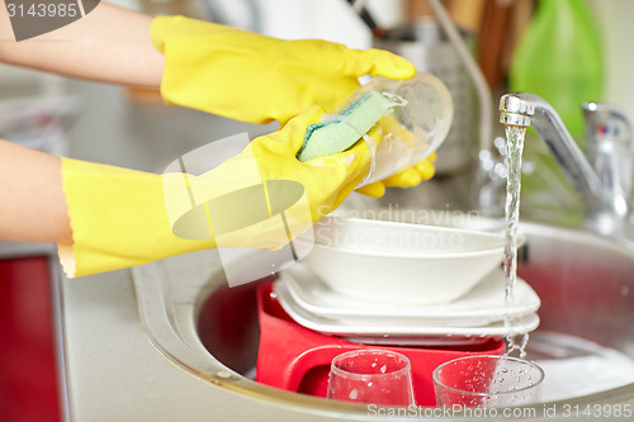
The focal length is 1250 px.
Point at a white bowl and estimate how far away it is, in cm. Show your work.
Position in the image: (402, 260)
Edges: (306, 257), (498, 265)
Apparent size = √((498 − 306)² + (265 − 257)²) = 192 px
Physical size ≈ 16.6 cm
Depth = focal length × physical size ÷ apparent size = 1250 × 16.6 ÷ 192 = 108.1 cm
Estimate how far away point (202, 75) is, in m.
1.103
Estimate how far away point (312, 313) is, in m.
1.061
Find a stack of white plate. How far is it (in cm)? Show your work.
Position in the image: (408, 318)
Edges: (282, 306), (538, 318)
Apparent size = √((538 − 282)² + (318 − 306)²) = 256 px
Physical size ≈ 21.6 cm
Depth = focal length × physical size ÷ apparent size = 1250 × 21.6 ÷ 256 = 105.5 cm
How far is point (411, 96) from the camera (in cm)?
110.5
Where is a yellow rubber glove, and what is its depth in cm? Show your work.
Position in the image: (207, 198)
Edges: (60, 246), (367, 167)
Apparent size = √((367 − 60)² + (246 − 167)²) = 317 px
Physical size ≈ 23.6 cm
Depth = focal length × physical size ÷ apparent size = 1250 × 23.6 ÷ 317 = 93.1 cm
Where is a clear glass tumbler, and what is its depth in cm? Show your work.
Position in the image: (487, 382)
Edges: (434, 383), (543, 379)
Apparent size = √((543 − 434)² + (383 − 379)²) = 109 px
Physical size ≈ 8.3 cm
Depth = focal length × physical size ÷ apparent size = 1250 × 8.3 ÷ 109 = 95.2 cm
